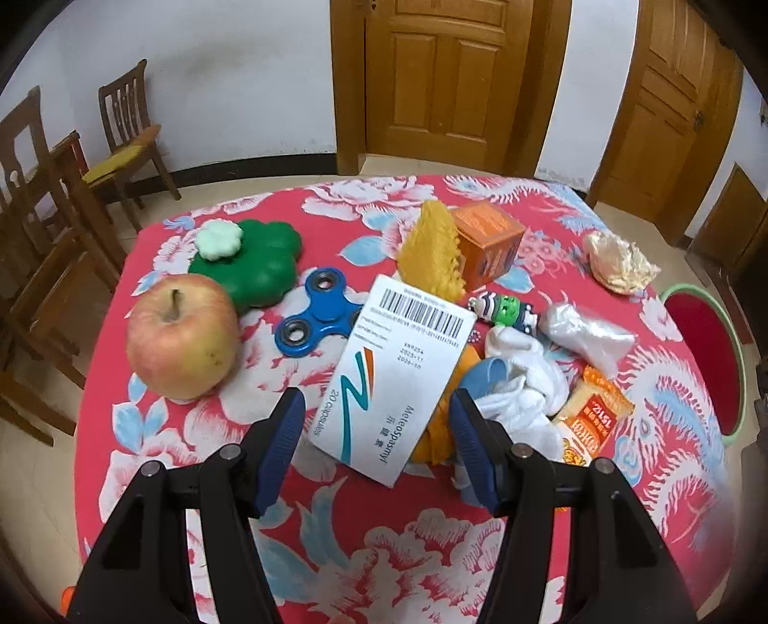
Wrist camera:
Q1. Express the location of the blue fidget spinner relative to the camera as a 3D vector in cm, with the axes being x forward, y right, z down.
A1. 18.5, -3.1, -0.3

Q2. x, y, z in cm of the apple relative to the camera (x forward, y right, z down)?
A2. 12.0, -9.6, 1.3

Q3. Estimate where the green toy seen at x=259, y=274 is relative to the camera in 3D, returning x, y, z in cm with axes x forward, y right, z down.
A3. 18.8, -8.2, -2.9

